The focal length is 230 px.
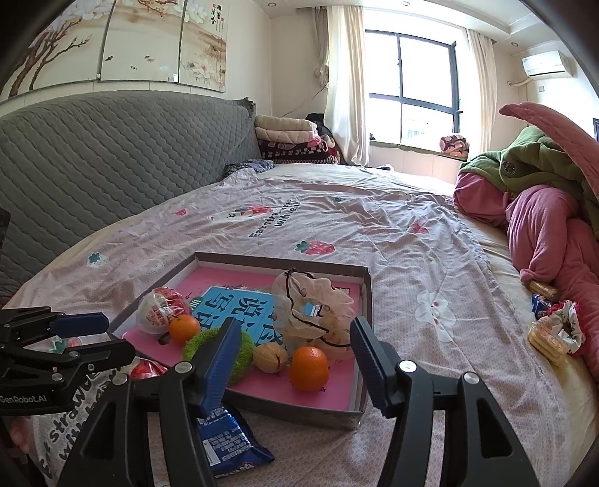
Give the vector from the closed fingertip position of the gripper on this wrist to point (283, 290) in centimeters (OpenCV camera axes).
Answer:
(-1.5, -0.9, 10.0)

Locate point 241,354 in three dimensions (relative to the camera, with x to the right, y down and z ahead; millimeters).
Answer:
(-53, 87, 200)

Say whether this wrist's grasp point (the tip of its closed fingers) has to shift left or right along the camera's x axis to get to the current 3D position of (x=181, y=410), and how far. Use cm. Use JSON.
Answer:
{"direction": "left", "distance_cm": 3.7}

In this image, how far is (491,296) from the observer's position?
0.27 metres

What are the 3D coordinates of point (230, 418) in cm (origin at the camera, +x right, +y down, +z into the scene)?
(-5.2, 12.1, 14.4)

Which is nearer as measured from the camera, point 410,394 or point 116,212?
point 410,394

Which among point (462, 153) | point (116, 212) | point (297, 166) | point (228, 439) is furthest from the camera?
point (462, 153)

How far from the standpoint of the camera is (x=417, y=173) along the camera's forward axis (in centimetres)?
238.6

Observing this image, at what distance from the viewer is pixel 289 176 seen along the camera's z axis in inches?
46.79

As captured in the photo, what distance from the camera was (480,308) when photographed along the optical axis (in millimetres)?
263

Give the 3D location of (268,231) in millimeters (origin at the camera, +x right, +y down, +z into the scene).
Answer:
(-66, -71, 524)

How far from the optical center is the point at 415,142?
8.779 feet

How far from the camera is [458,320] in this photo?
25.8 centimetres

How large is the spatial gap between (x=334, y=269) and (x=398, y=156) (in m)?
2.67

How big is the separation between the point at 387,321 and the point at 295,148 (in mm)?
1790

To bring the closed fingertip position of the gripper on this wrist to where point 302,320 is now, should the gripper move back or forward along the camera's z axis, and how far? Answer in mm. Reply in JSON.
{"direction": "forward", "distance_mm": 84}

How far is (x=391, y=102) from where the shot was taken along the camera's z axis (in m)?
2.51

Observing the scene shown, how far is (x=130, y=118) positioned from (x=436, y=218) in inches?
47.02

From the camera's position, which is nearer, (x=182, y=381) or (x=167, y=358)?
(x=182, y=381)

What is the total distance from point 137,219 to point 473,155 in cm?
311.1

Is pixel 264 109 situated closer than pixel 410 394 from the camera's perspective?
No

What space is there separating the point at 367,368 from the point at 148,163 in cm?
106.5

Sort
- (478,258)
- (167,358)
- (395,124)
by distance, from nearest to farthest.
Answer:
(167,358) < (478,258) < (395,124)

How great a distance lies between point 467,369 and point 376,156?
2762 mm

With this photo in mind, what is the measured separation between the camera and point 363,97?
1.98 metres

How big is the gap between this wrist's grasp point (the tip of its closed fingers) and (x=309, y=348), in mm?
71

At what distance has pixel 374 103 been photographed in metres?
2.59
